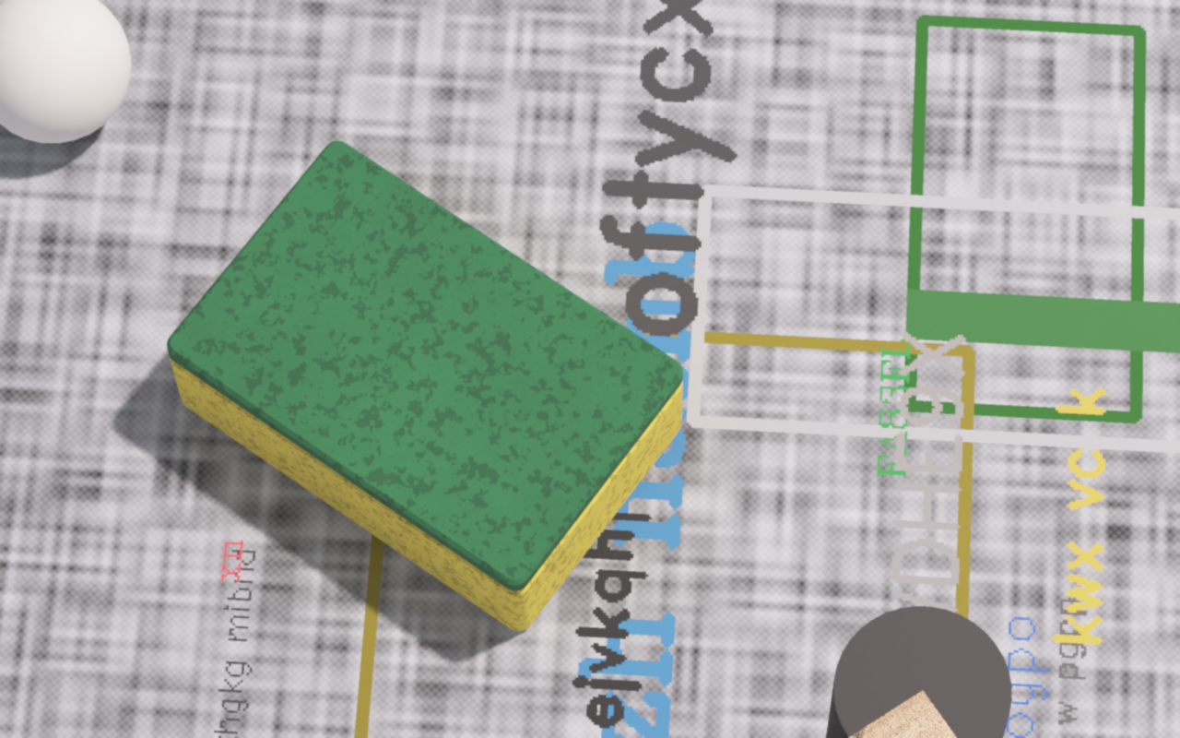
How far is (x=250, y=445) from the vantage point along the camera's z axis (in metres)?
0.995

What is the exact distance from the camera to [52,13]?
100.4cm

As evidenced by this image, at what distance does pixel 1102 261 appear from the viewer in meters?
1.018

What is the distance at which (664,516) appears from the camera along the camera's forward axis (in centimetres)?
99.3

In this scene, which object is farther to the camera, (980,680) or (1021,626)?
(1021,626)

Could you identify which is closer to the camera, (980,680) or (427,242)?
(980,680)

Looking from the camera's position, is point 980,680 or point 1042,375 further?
point 1042,375

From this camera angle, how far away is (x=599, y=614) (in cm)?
98.4

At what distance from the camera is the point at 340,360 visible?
97.1 cm

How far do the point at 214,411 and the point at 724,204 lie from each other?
14.1 cm

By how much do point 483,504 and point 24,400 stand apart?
0.129 m

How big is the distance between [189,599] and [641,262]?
14.2 cm

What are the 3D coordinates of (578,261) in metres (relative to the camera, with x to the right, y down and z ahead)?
(-0.003, -0.027, 1.020)

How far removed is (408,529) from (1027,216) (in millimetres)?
182

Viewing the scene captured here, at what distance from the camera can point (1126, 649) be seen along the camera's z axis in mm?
979

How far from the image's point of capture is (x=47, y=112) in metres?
1.005

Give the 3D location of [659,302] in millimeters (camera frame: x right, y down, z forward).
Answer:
(18, -17, 1015)
